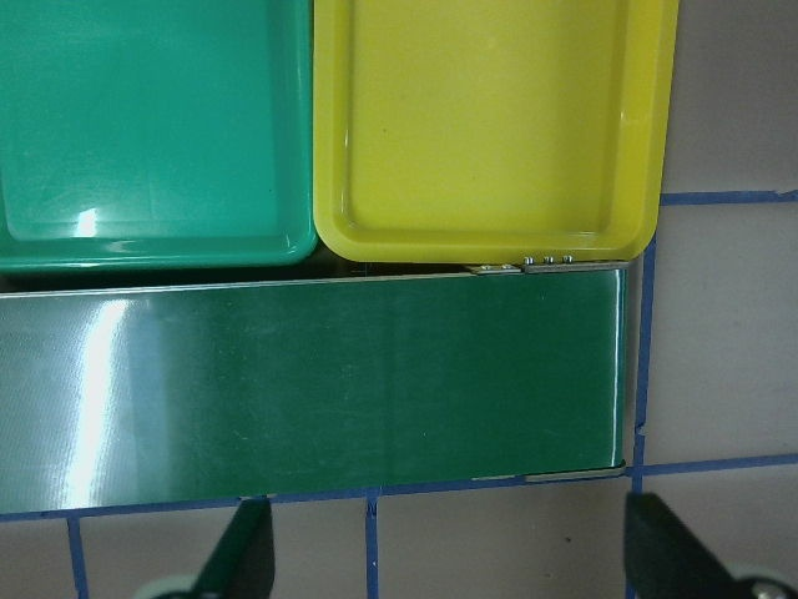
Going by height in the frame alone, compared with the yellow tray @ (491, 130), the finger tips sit lower.
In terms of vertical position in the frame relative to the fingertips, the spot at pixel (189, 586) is further down.
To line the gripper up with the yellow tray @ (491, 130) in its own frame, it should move 5.7 cm right and 15.6 cm up.
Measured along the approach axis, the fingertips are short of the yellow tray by 31.1 cm.
